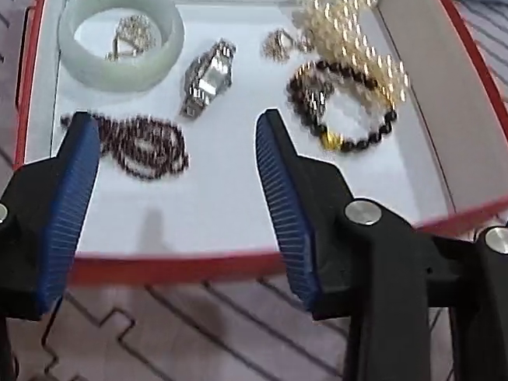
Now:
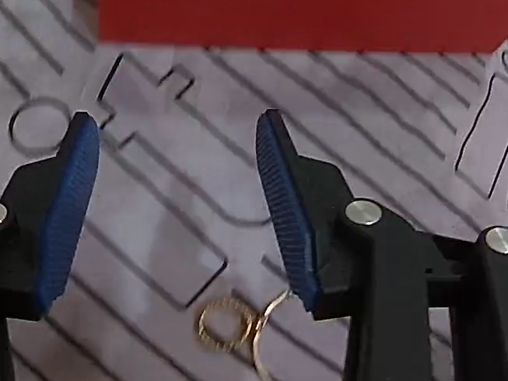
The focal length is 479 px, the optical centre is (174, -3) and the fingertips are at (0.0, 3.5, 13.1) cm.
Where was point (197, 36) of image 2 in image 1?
[137, 278]
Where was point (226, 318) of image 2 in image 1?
out of view
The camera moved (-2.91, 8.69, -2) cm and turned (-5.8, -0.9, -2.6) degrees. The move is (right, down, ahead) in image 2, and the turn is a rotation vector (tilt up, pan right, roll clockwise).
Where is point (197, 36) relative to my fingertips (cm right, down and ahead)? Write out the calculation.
In image 1: (137, 278)
Lens distortion: too large to triangulate
Depth ~ 21.2 cm
Right of the camera = (x - centre x) * depth / focal length = (197 - 174) * 21.2 / 479 = 1.0 cm
Down from the camera = (y - centre y) * depth / focal length = (36 - (-3)) * 21.2 / 479 = 1.7 cm
From the fingertips = (right, down, depth) - fingertips = (1.0, 1.7, 21.2) - (0.0, 3.5, 13.1) = (1.0, -1.8, 8.1) cm
Between the fingers? no
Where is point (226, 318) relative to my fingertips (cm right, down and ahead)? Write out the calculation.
In image 1: out of view, so can't triangulate
Depth ~ 15.0 cm
Right of the camera ~ 2.0 cm
Down from the camera ~ 12.1 cm
From the fingertips = (right, down, depth) - fingertips = (2.0, 12.1, 15.0) - (0.0, 3.5, 13.1) = (2.0, 8.6, 1.9) cm
Between the fingers? no
